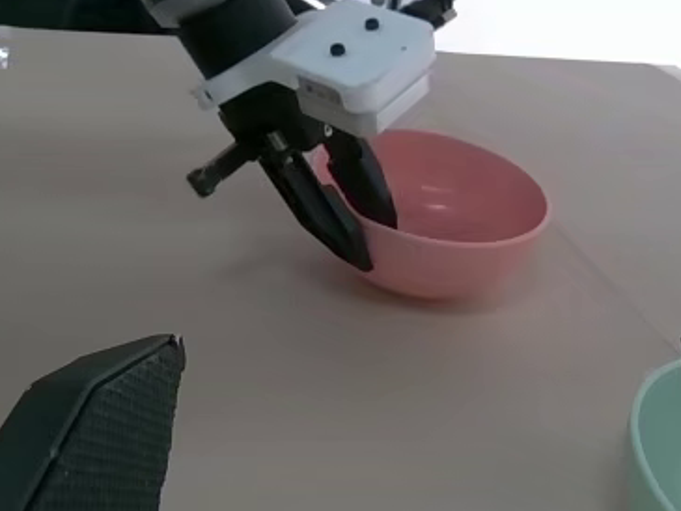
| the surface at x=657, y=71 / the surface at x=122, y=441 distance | 34 inches |
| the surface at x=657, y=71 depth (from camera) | 32 inches |
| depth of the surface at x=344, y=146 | 14 inches |
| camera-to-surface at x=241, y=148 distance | 13 inches |
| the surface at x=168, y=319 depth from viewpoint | 13 inches |
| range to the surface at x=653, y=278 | 18 inches |
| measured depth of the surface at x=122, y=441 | 3 inches |
